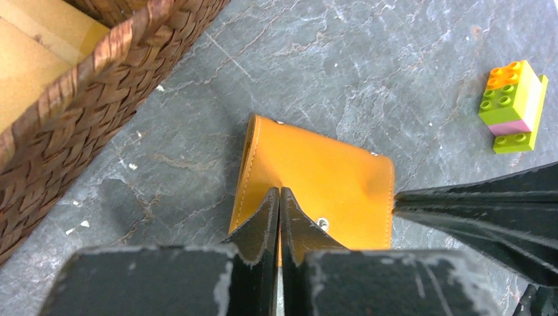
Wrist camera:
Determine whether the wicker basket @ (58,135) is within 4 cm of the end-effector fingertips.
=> no
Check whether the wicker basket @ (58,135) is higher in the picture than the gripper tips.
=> yes
